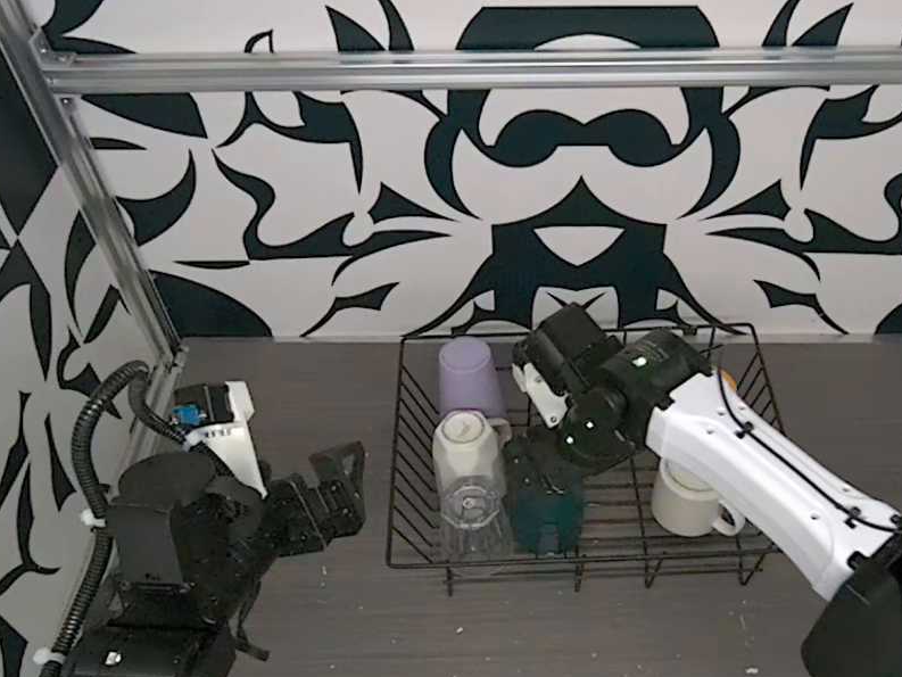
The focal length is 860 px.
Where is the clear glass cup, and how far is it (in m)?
(473, 529), 0.922 m
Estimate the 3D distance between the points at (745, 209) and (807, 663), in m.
0.68
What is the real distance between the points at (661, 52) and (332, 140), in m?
0.40
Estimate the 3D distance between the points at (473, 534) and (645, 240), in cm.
48.4
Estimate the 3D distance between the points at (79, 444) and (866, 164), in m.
0.95
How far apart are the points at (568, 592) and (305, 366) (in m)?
0.54
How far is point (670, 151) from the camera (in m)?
1.06
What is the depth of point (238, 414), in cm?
63.4
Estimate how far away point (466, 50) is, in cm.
96.2
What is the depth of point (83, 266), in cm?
108.8
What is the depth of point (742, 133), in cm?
104.0
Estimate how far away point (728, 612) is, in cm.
97.2
